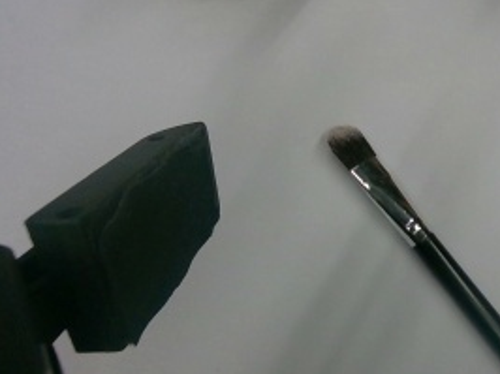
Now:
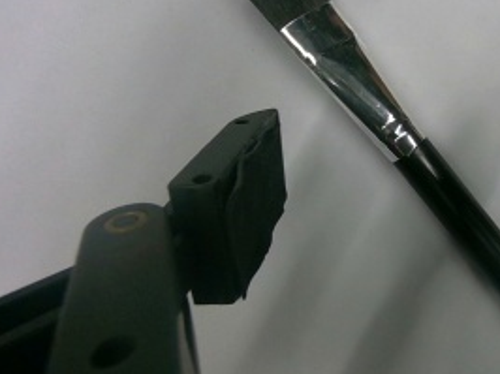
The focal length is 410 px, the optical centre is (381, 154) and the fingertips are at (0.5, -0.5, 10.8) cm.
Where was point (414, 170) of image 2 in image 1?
[427, 253]
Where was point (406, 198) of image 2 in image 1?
[420, 272]
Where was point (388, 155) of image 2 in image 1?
[409, 242]
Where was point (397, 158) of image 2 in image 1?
[415, 244]
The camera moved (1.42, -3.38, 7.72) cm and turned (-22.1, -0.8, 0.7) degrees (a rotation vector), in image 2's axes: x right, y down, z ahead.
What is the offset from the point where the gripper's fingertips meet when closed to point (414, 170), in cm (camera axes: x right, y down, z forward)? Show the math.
In image 1: (427, 253)
Lens distortion: small
Without the rotation = (427, 253) rotated by (22.1, 0.8, -0.7) degrees = (432, 92)
Disparity in y = 92 - 170 = -78 px
Pixels from centre = 92 - 154 = -62 px
Depth = (focal length * move down - pixels from centre * move ahead) / disparity = (410 * (-3.38) - (-62) * 7.72) / (-78) = (-1385.8 - (-478.64)) / (-78) = -907.16 / (-78) = 11.6 cm
Right of the camera = (x - centre x) * depth / focal length = (414 - 381) * 11.6 / 410 = 0.9 cm
Down from the camera = (y - centre y) * depth / focal length = (170 - 154) * 11.6 / 410 = 0.5 cm
From the fingertips = (right, down, depth) - fingertips = (0.9, 0.5, 11.6) - (0.5, -0.5, 10.8) = (0.4, 1.0, 0.8) cm
Between the fingers? maybe
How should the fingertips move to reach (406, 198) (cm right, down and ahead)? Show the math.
In image 1: (420, 272)
Lens distortion: small
Without the rotation = (420, 272) rotated by (22.1, 0.8, -0.7) degrees = (425, 110)
Disparity in y = 110 - 198 = -88 px
Pixels from centre = 110 - 154 = -44 px
Depth = (focal length * move down - pixels from centre * move ahead) / disparity = (410 * (-3.38) - (-44) * 7.72) / (-88) = (-1385.8 - (-339.68)) / (-88) = -1046.12 / (-88) = 11.9 cm
Right of the camera = (x - centre x) * depth / focal length = (406 - 381) * 11.9 / 410 = 0.7 cm
Down from the camera = (y - centre y) * depth / focal length = (198 - 154) * 11.9 / 410 = 1.3 cm
From the fingertips = (right, down, depth) - fingertips = (0.7, 1.3, 11.9) - (0.5, -0.5, 10.8) = (0.2, 1.8, 1.1) cm
Between the fingers? no
